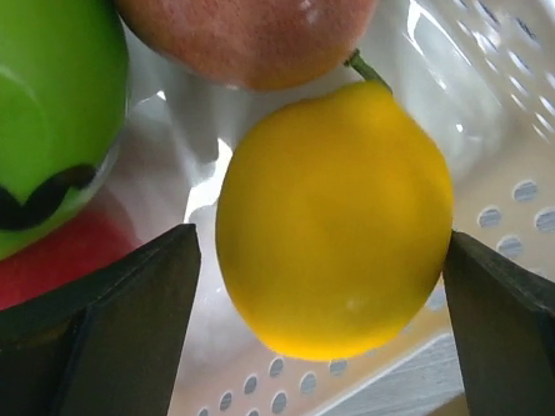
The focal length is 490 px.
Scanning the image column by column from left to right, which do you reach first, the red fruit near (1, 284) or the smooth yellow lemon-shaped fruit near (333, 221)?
The red fruit.
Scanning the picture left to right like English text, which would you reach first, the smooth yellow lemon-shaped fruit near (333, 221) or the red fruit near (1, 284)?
The red fruit.
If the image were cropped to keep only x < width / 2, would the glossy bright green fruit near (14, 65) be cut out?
No.
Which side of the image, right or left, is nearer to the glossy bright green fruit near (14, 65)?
Left.
